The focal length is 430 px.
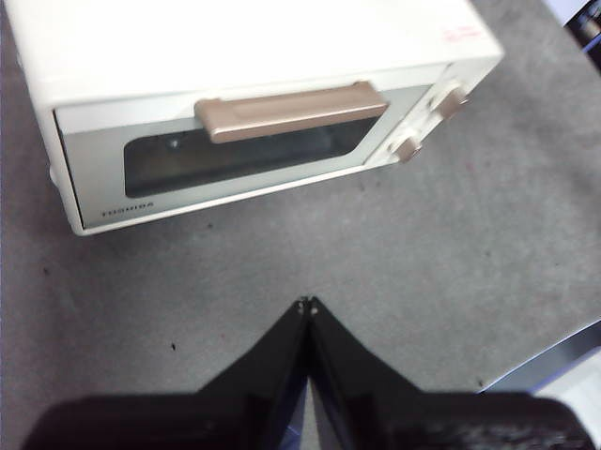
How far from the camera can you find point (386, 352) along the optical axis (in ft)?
1.443

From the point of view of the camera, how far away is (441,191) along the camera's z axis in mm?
565

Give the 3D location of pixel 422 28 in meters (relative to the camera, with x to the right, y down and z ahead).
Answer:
(0.092, -0.159, 0.345)

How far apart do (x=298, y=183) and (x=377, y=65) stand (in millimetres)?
178

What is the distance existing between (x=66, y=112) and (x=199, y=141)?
9.2 cm

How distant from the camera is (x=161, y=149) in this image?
292 millimetres

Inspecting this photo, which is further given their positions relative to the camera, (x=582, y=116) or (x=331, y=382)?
(x=582, y=116)

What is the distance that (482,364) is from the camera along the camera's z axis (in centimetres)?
47.4

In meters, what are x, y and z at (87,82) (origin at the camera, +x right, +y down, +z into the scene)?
(-0.114, -0.074, 0.223)

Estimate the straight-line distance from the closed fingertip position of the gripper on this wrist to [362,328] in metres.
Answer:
0.334

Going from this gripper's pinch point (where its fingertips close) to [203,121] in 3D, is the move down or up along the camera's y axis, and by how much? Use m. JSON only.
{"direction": "up", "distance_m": 0.093}

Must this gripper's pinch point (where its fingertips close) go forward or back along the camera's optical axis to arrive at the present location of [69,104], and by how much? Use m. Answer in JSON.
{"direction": "forward", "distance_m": 0.097}

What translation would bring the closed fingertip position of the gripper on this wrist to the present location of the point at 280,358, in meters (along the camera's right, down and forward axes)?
(-0.007, -0.001, -0.032)

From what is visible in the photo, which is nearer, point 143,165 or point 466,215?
point 143,165

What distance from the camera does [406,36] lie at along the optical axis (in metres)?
0.333

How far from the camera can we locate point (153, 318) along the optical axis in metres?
0.379

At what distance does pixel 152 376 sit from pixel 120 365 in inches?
1.08

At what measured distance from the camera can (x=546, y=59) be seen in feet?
2.617

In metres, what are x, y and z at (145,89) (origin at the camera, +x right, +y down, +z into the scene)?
(-0.089, -0.075, 0.235)

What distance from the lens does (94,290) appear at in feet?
1.224

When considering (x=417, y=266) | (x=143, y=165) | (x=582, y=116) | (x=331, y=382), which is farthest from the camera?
(x=582, y=116)

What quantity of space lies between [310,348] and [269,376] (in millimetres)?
29

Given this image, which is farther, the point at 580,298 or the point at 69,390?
the point at 580,298

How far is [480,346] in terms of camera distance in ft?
1.585

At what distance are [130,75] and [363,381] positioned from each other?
0.711 ft

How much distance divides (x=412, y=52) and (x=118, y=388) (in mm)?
355

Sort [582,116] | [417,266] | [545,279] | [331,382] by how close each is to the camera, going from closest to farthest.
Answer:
[331,382], [417,266], [545,279], [582,116]
